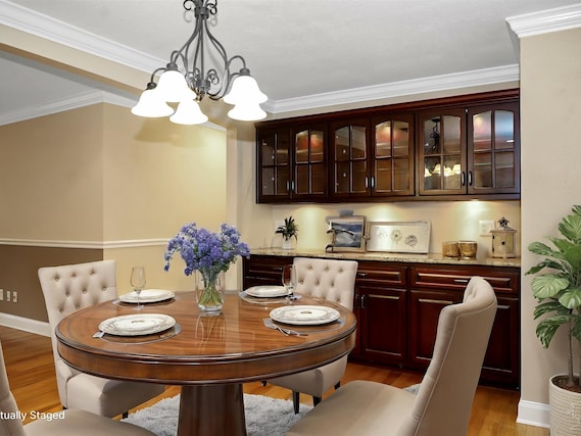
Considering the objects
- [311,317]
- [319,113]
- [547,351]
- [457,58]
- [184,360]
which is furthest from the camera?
[319,113]

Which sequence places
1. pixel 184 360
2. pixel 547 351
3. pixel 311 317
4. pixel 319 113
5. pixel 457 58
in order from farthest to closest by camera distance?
pixel 319 113, pixel 457 58, pixel 547 351, pixel 311 317, pixel 184 360

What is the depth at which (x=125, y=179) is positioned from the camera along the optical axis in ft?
15.4

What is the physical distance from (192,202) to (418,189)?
2.82 m

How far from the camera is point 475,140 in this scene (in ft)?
11.9

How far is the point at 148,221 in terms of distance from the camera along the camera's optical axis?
4941mm

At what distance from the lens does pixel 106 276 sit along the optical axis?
2.74 metres

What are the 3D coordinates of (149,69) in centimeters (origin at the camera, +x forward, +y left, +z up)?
(352, 109, 115)

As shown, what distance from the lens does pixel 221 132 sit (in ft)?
19.4

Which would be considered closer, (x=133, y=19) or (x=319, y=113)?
(x=133, y=19)

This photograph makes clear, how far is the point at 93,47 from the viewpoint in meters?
3.11

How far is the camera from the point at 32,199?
5188mm

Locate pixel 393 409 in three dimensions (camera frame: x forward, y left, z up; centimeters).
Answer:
(181, -42, -77)

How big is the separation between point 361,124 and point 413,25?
1.37 meters

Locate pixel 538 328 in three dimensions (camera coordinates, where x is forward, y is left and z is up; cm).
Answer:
(249, -138, -61)

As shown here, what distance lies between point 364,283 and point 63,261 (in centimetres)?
316

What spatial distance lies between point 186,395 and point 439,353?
1110 mm

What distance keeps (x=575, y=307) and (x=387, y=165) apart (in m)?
2.01

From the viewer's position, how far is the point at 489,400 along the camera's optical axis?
315cm

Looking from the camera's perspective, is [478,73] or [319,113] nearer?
[478,73]

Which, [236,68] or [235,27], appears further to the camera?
[236,68]

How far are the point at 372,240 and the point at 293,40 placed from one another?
6.74 ft

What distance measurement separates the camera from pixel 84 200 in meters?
4.63
